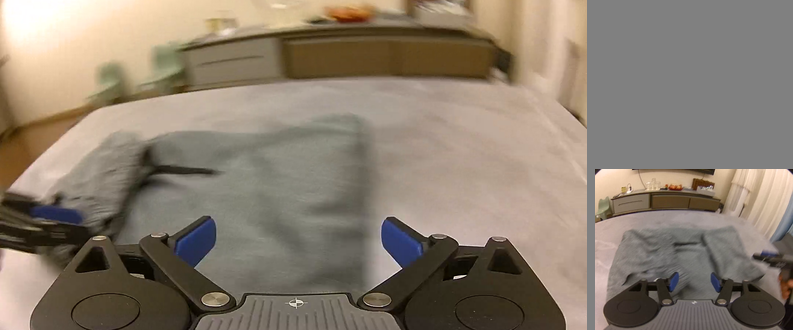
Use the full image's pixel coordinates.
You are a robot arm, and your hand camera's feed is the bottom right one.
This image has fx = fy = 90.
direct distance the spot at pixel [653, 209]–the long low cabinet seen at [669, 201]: 26.2 cm
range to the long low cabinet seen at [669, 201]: 113.3 cm
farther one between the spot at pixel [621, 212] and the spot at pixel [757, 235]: the spot at pixel [621, 212]
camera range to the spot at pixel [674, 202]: 117.1 cm
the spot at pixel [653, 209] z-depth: 111.9 cm
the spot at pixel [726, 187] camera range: 162.7 cm
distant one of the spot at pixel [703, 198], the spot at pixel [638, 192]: the spot at pixel [703, 198]
